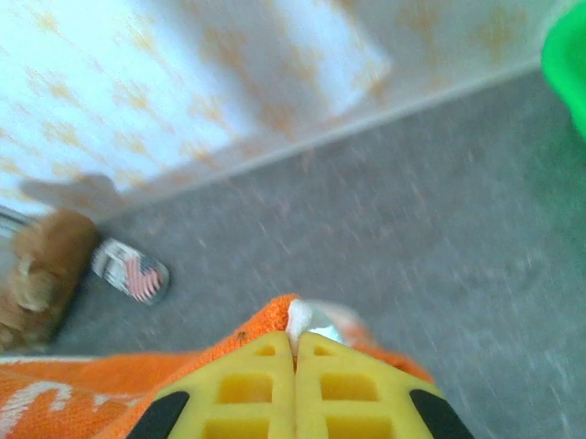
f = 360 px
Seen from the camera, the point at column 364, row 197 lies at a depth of 43.0 cm.
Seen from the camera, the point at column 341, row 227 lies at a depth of 42.7 cm.
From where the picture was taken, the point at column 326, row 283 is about 40.6 cm away.
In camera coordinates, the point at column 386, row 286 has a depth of 37.4 cm.
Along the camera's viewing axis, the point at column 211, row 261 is 49.7 cm out.
